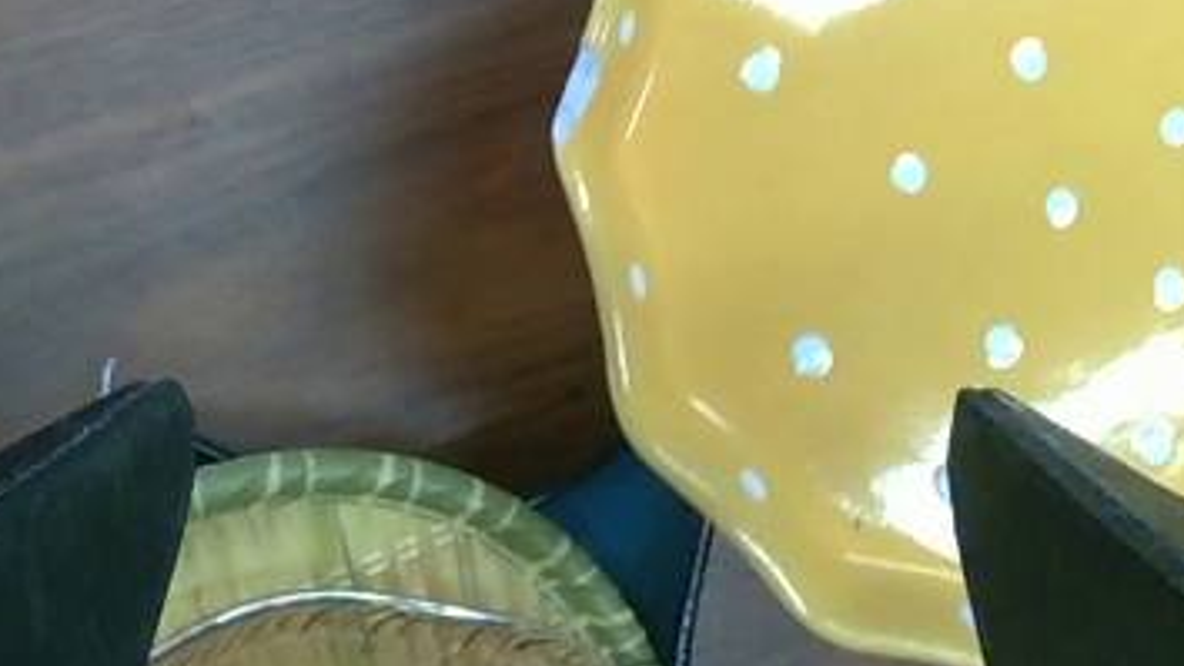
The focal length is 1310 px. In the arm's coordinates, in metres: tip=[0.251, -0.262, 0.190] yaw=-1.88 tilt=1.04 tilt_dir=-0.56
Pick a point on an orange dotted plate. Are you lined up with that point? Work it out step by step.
Orange dotted plate: pixel (1055, 112)
Where the gripper would land if lowered vertically: (312, 413)
Error right in the picture ≈ 0.118 m
Error up in the picture ≈ 0.057 m
Picture right, in the arm's axes = (cos(yaw), sin(yaw)) = (cos(-1.88), sin(-1.88)) = (-0.304, -0.953)
Picture up, in the arm's axes = (-sin(yaw), cos(yaw)) = (0.953, -0.304)
Move = error right * picture right + error up * picture up = 0.118 * (-0.304, -0.953) + 0.057 * (0.953, -0.304) = (0.018, -0.130) m
Target = tip + move = (0.251, -0.262) + (0.018, -0.130) = (0.269, -0.392) m
Distance to move = sqrt(0.018^2 + (-0.130)^2) = 0.131 m
Lined up (within 0.02 m)? 0.131 >= 0.02, so no
